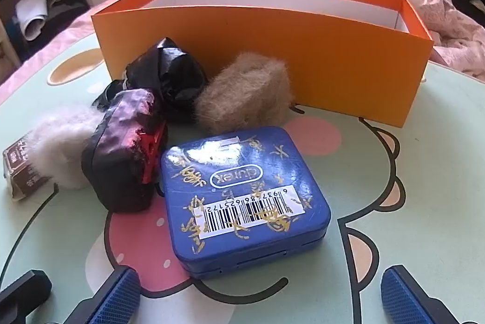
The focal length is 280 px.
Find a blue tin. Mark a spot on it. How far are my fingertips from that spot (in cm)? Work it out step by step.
Where the fingertips would meet: pixel (250, 253), depth ≈ 12.9 cm
Blue tin: pixel (244, 200), depth ≈ 11.8 cm
Forward = object depth - fingertip depth = 11.8 - 12.9 = -1.1 cm
Right of the fingertips ≈ -0.3 cm
Down from the fingertips ≈ -2.6 cm
Total distance = √(forward² + right² + down²) = √((-1.1)² + (-0.3)² + (-2.6)²) = 2.8 cm
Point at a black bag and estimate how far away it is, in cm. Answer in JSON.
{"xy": [120, 158], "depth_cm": 12.8}
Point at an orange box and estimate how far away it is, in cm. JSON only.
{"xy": [355, 47], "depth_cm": 14.8}
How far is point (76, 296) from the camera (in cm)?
11.7
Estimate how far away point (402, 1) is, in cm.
19.7
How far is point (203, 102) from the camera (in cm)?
15.7
